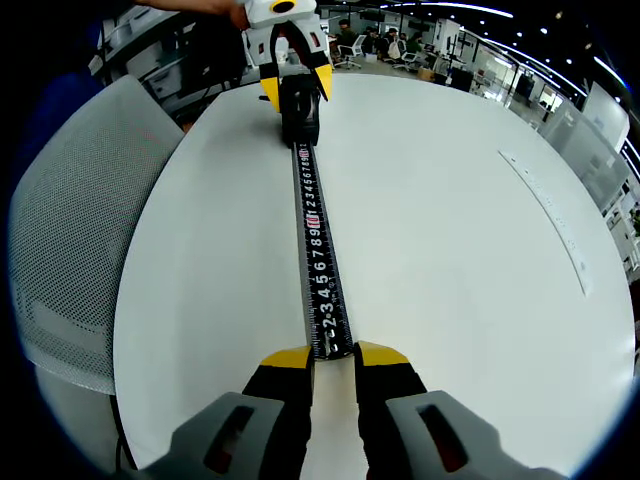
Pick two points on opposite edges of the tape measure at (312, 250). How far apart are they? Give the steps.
Real span ≈ 2.4 cm
Edges: (300, 253), (333, 247)
Apparent span = √((333 − 300)² + (253 − 247)²) = 34 px
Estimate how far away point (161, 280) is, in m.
0.150
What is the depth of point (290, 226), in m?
0.179
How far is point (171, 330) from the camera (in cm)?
12.8
